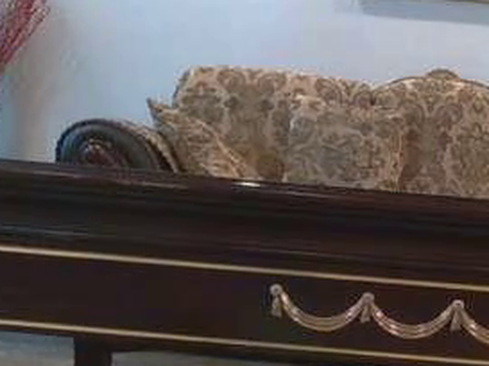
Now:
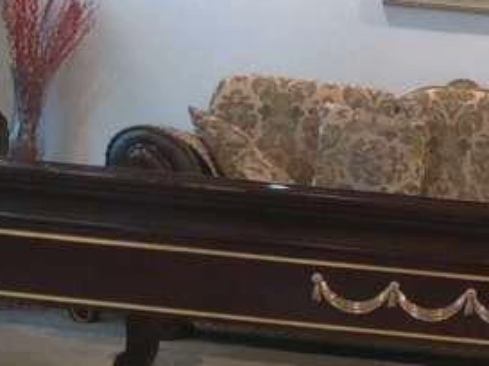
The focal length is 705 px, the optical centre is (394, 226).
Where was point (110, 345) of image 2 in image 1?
[59, 359]
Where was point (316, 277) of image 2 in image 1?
[275, 288]
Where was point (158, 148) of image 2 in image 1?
[113, 143]
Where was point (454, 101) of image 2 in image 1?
[432, 92]
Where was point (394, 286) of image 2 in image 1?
[368, 297]
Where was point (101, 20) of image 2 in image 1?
[56, 9]
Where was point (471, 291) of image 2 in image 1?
[459, 303]
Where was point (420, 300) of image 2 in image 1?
[398, 314]
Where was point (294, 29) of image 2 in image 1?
[263, 18]
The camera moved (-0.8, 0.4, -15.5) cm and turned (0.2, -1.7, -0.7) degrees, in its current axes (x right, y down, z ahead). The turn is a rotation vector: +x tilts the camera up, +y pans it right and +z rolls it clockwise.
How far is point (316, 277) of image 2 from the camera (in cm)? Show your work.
Same point in image 1: (275, 288)
Lens distortion: small
Without the rotation = (275, 288) rotated by (-0.2, 1.7, 0.7) degrees = (296, 289)
Disparity in x = 296 - 316 = -20 px
Pixels from centre = 296 - 394 = -98 px
Depth = (focal length * move right - pixels from centre * move ahead) / disparity = (705 * (-0.8) - (-98) * (-15.5)) / (-20) = (-564 - 1519) / (-20) = -2083 / (-20) = 104.2 cm
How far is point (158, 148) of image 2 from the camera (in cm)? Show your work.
Same point in image 1: (113, 143)
Lens distortion: small
Without the rotation = (113, 143) rotated by (-0.2, 1.7, 0.7) degrees = (138, 143)
Disparity in x = 138 - 158 = -20 px
Pixels from centre = 138 - 394 = -256 px
Depth = (focal length * move right - pixels from centre * move ahead) / disparity = (705 * (-0.8) - (-256) * (-15.5)) / (-20) = (-564 - 3968) / (-20) = -4532 / (-20) = 226.6 cm
